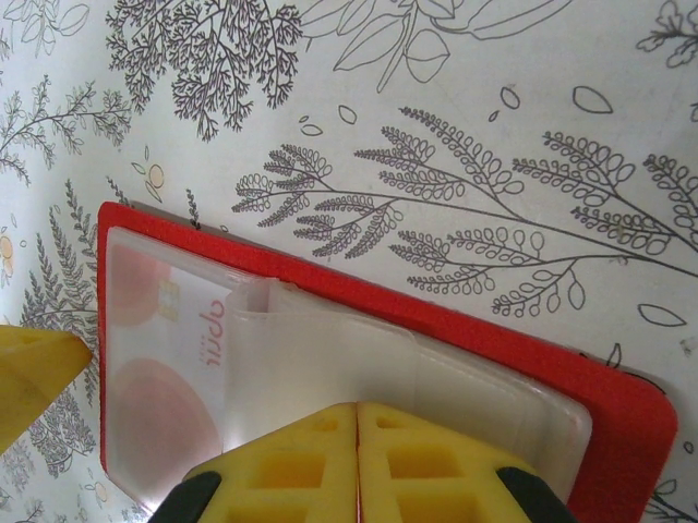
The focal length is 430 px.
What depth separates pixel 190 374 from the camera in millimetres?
123

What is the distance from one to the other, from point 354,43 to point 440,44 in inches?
0.77

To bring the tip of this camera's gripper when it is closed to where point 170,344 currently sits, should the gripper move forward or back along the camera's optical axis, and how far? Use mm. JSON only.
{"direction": "forward", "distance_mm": 33}

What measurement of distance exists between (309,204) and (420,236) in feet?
0.097

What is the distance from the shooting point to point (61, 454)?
0.656 ft

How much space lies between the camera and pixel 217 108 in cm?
11.5

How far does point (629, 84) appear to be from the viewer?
0.067 meters

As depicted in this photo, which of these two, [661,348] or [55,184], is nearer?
[661,348]

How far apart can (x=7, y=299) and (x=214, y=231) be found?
16.0cm

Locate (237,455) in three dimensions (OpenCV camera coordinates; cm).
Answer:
(-1.9, 3.2, 6.9)

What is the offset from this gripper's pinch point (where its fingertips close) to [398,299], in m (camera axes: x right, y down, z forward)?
(0.009, -0.027, -0.001)

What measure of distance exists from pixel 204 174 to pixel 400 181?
0.062 m

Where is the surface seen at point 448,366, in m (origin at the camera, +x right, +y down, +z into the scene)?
(0.019, 0.021, 0.083)

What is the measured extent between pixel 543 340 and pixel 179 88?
11.6 cm

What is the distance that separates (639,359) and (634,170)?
3.1 cm

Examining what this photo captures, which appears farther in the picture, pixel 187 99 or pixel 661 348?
pixel 187 99

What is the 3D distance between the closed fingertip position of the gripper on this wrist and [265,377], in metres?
0.027

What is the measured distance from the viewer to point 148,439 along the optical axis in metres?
0.141

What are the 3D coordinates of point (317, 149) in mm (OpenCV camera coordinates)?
(-8, -26, 100)

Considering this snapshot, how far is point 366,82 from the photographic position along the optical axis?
9.1cm

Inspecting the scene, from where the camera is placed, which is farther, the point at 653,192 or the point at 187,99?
the point at 187,99

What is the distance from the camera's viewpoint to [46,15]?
6.09 inches

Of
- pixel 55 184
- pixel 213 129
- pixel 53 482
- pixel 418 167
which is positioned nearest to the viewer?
pixel 418 167

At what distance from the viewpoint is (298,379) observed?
0.102 metres

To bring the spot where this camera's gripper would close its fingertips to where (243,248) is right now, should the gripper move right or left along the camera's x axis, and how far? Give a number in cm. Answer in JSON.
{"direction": "left", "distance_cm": 3.0}

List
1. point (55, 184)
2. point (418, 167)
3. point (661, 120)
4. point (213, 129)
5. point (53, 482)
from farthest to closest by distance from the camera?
point (53, 482) → point (55, 184) → point (213, 129) → point (418, 167) → point (661, 120)

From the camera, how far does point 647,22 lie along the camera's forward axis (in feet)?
0.212
